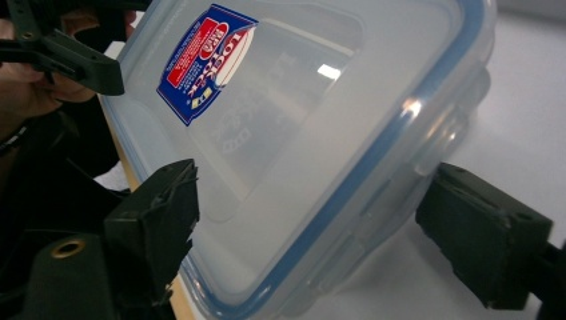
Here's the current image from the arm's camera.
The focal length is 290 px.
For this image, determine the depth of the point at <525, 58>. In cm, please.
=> 12.5 cm
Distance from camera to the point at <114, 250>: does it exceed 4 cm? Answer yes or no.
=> yes
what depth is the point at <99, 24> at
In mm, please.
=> 226 mm
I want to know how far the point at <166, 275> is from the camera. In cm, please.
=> 7.1 cm
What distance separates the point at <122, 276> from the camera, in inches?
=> 2.6 in
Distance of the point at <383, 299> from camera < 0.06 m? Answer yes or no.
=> no
